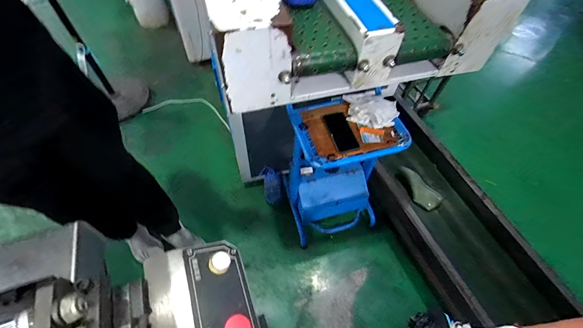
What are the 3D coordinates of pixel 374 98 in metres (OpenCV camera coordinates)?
(0.291, -0.227, 0.988)

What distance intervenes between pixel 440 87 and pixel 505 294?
1.29 metres

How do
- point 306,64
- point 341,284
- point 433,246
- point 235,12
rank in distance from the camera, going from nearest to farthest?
point 235,12, point 306,64, point 433,246, point 341,284

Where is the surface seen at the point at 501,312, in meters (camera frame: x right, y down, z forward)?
(0.726, 0.513, 0.978)

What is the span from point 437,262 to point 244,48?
107.3 cm

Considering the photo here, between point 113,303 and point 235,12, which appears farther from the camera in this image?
point 235,12

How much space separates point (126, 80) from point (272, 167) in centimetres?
114.4

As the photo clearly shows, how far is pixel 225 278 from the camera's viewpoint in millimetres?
482

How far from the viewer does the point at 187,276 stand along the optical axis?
0.46 metres

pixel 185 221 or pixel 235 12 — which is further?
pixel 185 221

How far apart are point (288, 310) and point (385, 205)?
63.7cm

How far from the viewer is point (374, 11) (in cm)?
70.0

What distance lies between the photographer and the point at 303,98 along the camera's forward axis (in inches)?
27.82

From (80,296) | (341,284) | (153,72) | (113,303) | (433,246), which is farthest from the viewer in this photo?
(153,72)

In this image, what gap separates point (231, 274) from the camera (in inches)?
19.25

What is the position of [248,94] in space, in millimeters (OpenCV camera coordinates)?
(-96, -157, 638)

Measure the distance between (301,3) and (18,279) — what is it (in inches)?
29.98

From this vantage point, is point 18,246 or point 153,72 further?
point 153,72

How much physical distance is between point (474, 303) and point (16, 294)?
1.25 meters

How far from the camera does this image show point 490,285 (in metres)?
1.06

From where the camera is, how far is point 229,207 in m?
1.33

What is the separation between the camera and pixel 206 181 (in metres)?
1.38

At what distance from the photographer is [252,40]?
0.54 meters
